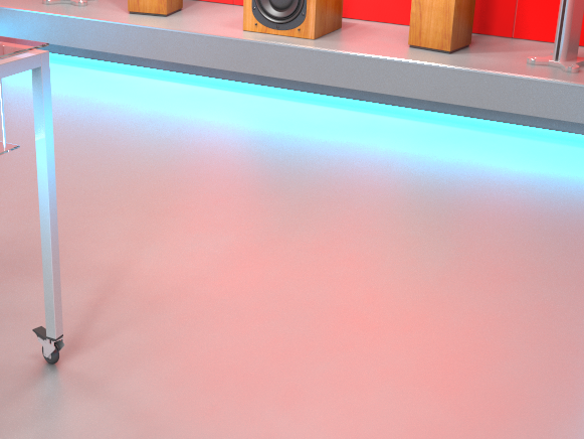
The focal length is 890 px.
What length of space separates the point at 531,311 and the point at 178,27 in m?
2.46

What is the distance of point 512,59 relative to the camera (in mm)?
3757

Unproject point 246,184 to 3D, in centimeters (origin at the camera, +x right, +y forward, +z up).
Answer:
(-15, 295, 12)

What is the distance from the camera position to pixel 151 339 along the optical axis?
203 cm

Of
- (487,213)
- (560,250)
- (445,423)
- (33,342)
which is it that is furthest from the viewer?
(487,213)

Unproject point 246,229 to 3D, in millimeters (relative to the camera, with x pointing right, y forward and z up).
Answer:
(-132, 2616, -27)

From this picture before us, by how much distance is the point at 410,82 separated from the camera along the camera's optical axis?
3.66 m

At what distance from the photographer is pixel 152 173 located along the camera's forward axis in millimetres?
3012

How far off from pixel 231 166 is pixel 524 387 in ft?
4.89

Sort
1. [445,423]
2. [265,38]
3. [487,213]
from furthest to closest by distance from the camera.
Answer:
1. [265,38]
2. [487,213]
3. [445,423]

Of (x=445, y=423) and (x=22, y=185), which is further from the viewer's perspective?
(x=22, y=185)

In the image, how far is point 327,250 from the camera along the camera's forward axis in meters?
2.50

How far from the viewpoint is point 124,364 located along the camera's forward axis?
1927mm

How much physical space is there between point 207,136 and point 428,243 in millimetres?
1170

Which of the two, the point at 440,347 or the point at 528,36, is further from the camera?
the point at 528,36

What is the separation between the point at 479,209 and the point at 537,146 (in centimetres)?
78

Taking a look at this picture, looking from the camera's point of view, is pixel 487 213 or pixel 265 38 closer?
pixel 487 213

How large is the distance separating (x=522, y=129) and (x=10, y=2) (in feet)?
8.68

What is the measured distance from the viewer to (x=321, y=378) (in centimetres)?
191

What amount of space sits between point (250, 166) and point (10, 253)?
3.21 ft

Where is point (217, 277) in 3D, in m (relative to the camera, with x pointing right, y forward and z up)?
(-0.19, 2.32, -0.15)

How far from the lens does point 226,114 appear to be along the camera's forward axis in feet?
12.1

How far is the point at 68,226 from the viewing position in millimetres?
2585
